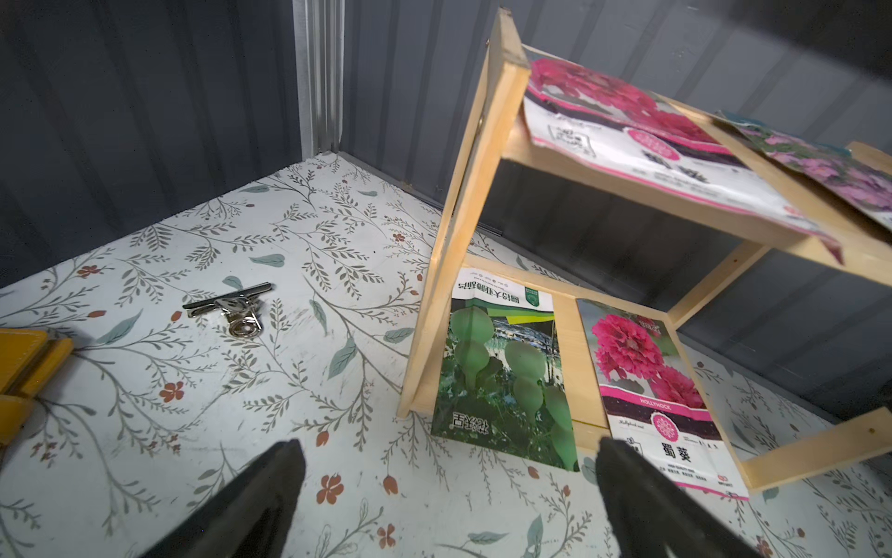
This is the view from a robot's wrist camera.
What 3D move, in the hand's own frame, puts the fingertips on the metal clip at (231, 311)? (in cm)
Go 17.1 centimetres left, 4.7 centimetres down and 14.9 centimetres forward.
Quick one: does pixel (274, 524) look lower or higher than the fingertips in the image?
In the image, pixel (274, 524) appears lower than the fingertips.
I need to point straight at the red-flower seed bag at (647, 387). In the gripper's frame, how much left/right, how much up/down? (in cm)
Go 19.3 centimetres right and 13.3 centimetres down.
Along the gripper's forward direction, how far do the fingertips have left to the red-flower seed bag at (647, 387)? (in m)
0.160 metres in the pointing direction.
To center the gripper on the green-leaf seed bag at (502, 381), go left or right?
The green-leaf seed bag at (502, 381)? right.
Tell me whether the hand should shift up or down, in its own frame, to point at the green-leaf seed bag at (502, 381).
It's down in the gripper's frame.
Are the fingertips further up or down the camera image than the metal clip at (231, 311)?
The fingertips are further down in the camera image.
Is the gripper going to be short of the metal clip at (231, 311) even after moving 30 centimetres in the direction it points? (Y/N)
N.
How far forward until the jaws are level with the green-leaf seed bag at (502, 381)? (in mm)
133 millimetres along the approach axis.
